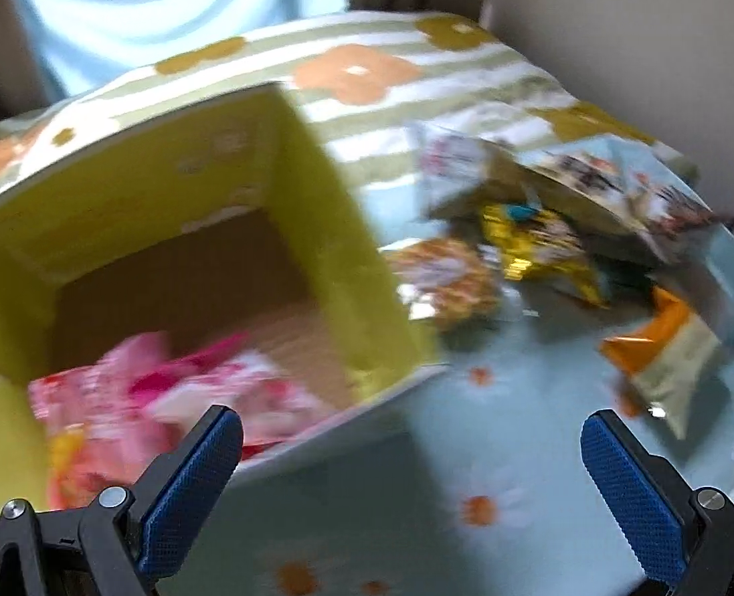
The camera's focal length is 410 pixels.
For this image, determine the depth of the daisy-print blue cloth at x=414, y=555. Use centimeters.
Its depth is about 23.3cm.

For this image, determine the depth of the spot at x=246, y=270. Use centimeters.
Its depth is about 33.8cm.

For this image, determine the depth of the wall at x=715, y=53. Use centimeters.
Its depth is about 50.5cm.

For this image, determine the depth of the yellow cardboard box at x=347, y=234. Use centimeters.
Its depth is about 25.2cm.

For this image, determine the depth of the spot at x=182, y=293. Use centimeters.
Its depth is about 32.6cm.

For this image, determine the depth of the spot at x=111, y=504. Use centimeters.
Its depth is about 6.6cm.

